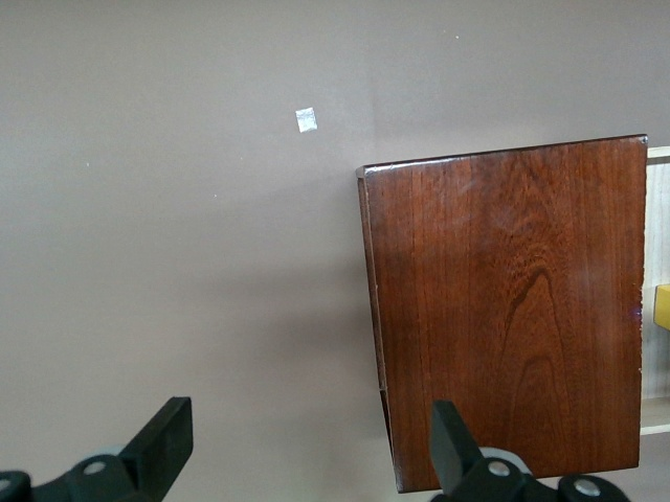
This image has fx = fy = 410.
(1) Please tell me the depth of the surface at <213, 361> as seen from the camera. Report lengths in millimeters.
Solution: roughly 619 mm
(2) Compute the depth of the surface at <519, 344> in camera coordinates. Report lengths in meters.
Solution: roughly 0.394 m
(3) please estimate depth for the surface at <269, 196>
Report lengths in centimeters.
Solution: roughly 57.2 cm
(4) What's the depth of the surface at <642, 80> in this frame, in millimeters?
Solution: roughly 544 mm
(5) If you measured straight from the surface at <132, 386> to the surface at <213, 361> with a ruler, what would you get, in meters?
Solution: roughly 0.136 m
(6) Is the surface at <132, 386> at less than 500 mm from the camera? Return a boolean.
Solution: false
